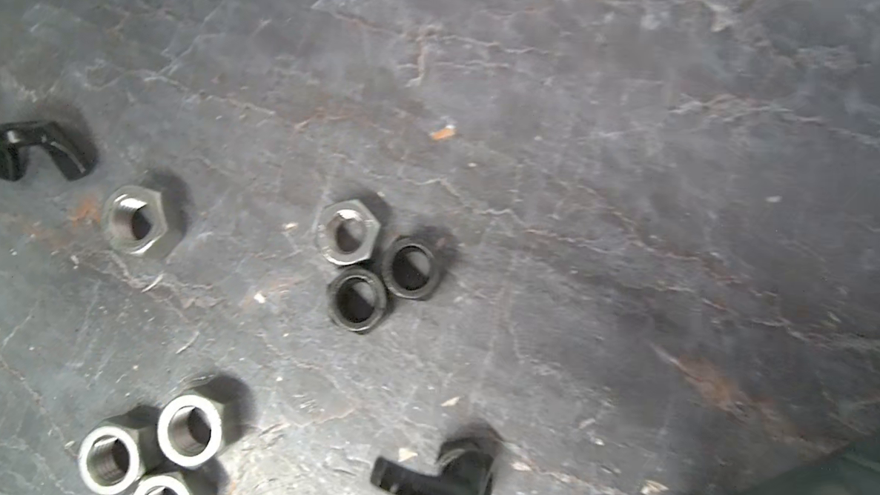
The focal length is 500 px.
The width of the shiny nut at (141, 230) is 2.4 centimetres.
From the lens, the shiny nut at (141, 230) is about 19.2 centimetres away.
